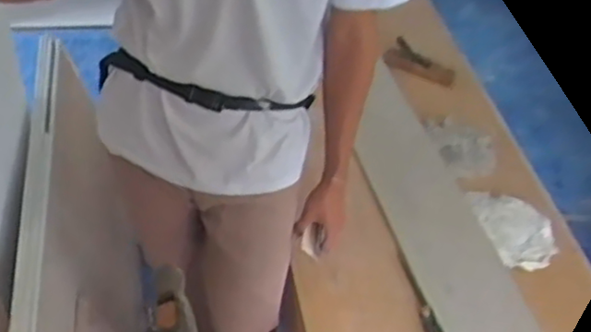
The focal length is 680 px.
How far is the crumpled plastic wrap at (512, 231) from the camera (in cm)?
142.4
